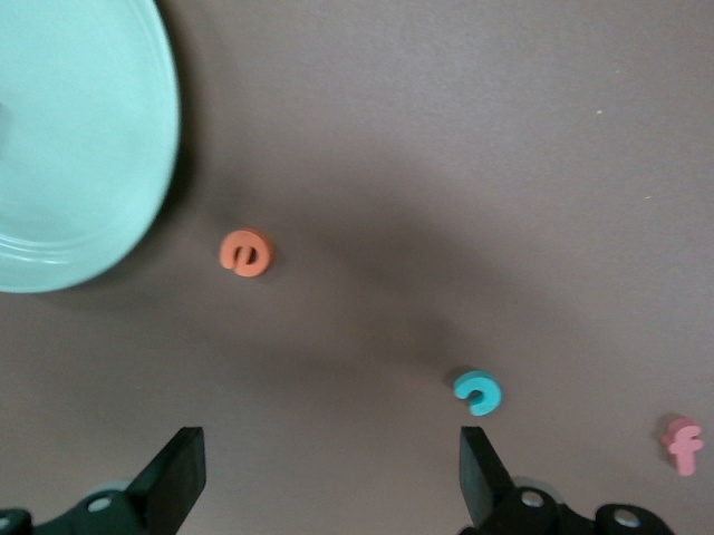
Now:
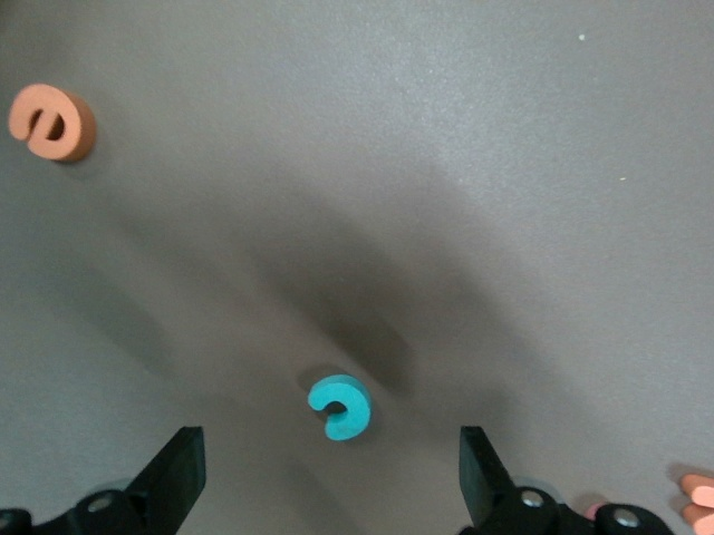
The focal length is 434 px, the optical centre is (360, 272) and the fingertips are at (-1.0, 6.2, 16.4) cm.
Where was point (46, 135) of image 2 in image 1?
[245, 262]
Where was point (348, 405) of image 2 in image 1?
[483, 391]
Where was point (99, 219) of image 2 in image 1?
[286, 306]
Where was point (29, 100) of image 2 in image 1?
[232, 243]
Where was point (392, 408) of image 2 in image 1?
[514, 386]
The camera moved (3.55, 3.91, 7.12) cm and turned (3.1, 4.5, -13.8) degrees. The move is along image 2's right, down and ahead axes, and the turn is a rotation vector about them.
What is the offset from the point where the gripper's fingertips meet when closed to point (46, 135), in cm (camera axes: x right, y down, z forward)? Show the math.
Same point in image 1: (245, 262)
Lens distortion: small
Corrected for the turn = (245, 262) rotated by (-3.1, -4.5, 13.8) degrees = (211, 253)
Shift in x = 211 - 46 = 165 px
Pixels from centre = 211 - 360 = -149 px
Depth = (focal length * move right - pixels from centre * move ahead) / shift = (434 * 3.55 - (-149) * 7.12) / 165 = (1540.7 - (-1060.88)) / 165 = 2601.58 / 165 = 15.8 cm
Right of the camera ~ -11.6 cm
Down from the camera ~ -5.1 cm
Offset = (right, down, depth) - fingertips = (-11.6, -5.1, 15.8) - (-1.0, 6.2, 16.4) = (-10.6, -11.3, -0.6) cm
Would closing now pinch that exact spot? no
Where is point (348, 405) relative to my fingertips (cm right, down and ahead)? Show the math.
Same point in image 1: (483, 391)
Lens distortion: small
Corrected for the turn = (483, 391) rotated by (-3.1, -4.5, 13.8) degrees = (415, 436)
Shift in x = 415 - 348 = 67 px
Pixels from centre = 415 - 360 = 55 px
Depth = (focal length * move right - pixels from centre * move ahead) / shift = (434 * 3.55 - 55 * 7.12) / 67 = (1540.7 - 391.6) / 67 = 1149.1 / 67 = 17.2 cm
Right of the camera = (x - centre x) * depth / focal length = (348 - 360) * 17.2 / 434 = -0.5 cm
Down from the camera = (y - centre y) * depth / focal length = (405 - 272) * 17.2 / 434 = 5.3 cm
Offset = (right, down, depth) - fingertips = (-0.5, 5.3, 17.2) - (-1.0, 6.2, 16.4) = (0.5, -0.9, 0.8) cm
Would closing now pinch that exact spot? maybe
